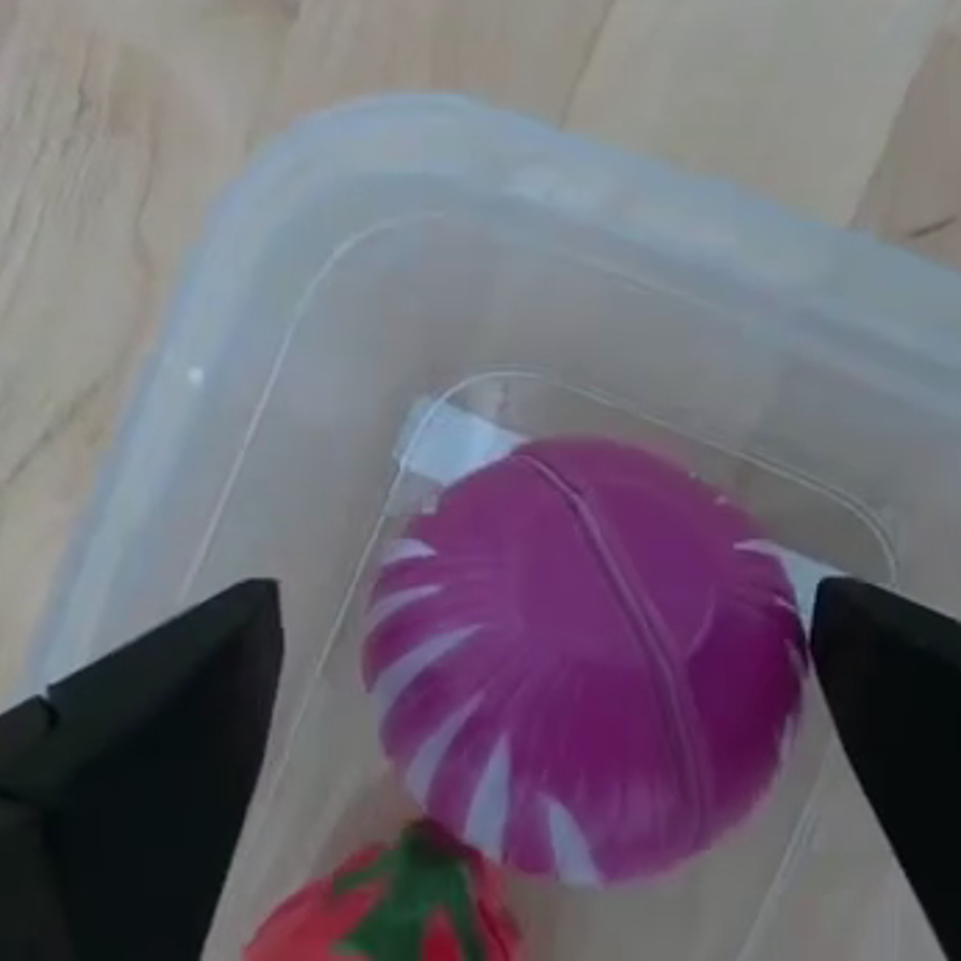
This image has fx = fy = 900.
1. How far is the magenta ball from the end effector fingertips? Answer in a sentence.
Measured from the fingertips, the magenta ball is 17 mm away.
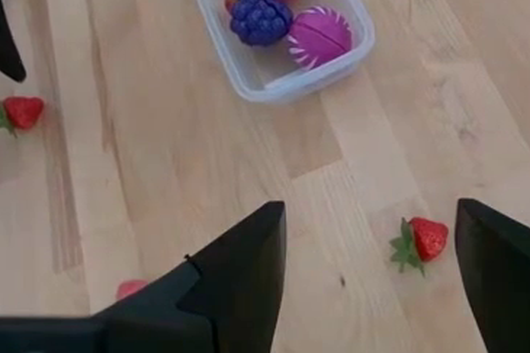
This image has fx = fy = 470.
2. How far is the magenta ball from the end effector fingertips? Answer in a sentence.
Measured from the fingertips, the magenta ball is 294 mm away.
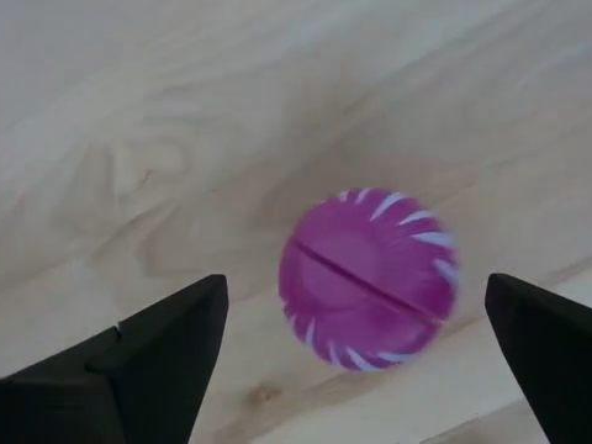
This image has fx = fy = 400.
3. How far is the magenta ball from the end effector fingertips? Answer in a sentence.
Measured from the fingertips, the magenta ball is 9 mm away.
